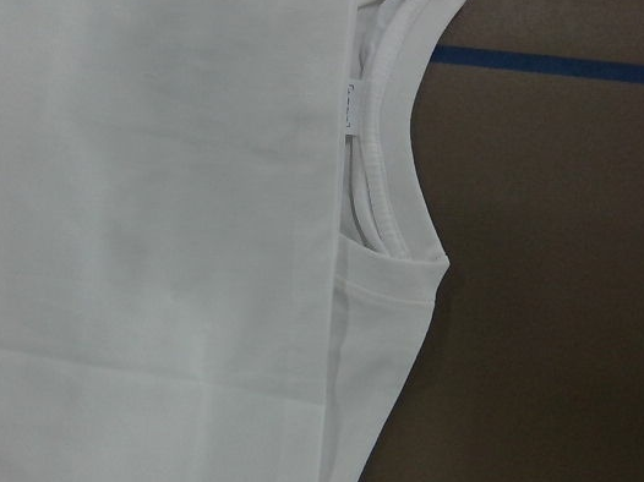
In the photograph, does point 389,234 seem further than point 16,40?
No

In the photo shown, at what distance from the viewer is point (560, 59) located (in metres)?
0.299

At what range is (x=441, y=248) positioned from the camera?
0.954 ft

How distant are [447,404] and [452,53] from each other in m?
0.184

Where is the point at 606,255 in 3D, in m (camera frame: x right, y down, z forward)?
(0.145, 0.007, 0.287)

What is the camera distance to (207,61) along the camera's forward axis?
310mm

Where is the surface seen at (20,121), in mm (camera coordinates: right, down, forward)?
(-167, -66, 315)

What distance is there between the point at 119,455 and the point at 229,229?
0.129 metres

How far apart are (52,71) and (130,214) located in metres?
0.093

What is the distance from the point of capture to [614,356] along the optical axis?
0.282 meters

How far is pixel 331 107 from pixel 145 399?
181 millimetres

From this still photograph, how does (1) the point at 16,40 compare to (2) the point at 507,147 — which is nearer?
(2) the point at 507,147

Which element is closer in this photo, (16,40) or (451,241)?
(451,241)

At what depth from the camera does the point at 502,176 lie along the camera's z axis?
294 mm

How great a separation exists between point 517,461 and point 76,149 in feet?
0.928

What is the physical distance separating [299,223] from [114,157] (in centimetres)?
10.8

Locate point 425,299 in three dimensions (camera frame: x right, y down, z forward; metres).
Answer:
(0.052, 0.029, 0.286)

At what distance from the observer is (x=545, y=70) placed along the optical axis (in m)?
0.299

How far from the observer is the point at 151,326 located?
0.977 ft

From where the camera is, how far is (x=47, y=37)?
0.317 metres

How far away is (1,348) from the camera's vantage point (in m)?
0.304
